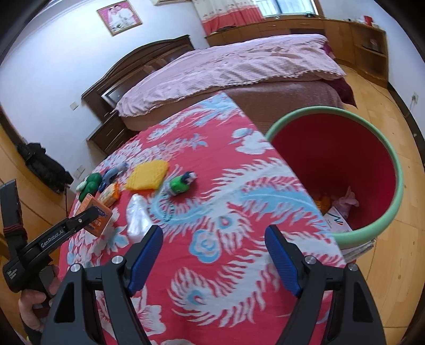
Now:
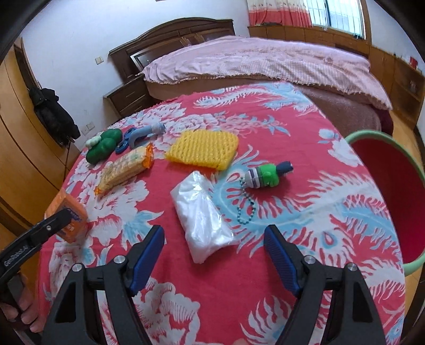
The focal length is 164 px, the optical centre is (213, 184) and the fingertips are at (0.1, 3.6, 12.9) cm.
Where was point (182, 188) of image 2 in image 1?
[128, 206]
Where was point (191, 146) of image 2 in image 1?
[138, 177]
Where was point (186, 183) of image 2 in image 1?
[130, 203]
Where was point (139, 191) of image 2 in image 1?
[114, 215]
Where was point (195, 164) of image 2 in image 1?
[141, 189]
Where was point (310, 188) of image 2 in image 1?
[213, 185]
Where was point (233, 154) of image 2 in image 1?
[163, 175]
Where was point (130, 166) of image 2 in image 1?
[105, 199]
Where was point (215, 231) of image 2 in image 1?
[144, 228]
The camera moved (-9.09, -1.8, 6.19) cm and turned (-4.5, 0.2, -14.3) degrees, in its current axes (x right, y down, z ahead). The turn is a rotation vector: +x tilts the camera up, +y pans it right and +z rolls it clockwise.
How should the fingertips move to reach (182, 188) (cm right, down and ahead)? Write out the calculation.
Match in image 1: (128, 206)
Lens distortion: too large to triangulate
Depth by eye ≈ 13.6 cm
Right of the camera = (x − centre x) × depth / focal length = (182 − 213) × 13.6 / 164 = -2.6 cm
Down from the camera = (y − centre y) × depth / focal length = (188 − 184) × 13.6 / 164 = 0.3 cm
From the fingertips = (right, down, depth) − fingertips = (-2.6, 0.3, 13.6) − (0.1, 3.6, 12.9) = (-2.7, -3.3, 0.7) cm
Would the fingertips close on that exact spot? no
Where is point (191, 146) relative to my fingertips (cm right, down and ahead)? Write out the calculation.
Match in image 1: (138, 177)
Lens distortion: too large to triangulate
Depth by eye ≈ 18.9 cm
Right of the camera = (x − centre x) × depth / focal length = (191 − 213) × 18.9 / 164 = -2.5 cm
Down from the camera = (y − centre y) × depth / focal length = (146 − 184) × 18.9 / 164 = -4.4 cm
From the fingertips = (right, down, depth) − fingertips = (-2.5, -4.4, 18.9) − (0.1, 3.6, 12.9) = (-2.6, -8.0, 6.0) cm
Would the fingertips close on that exact spot? no
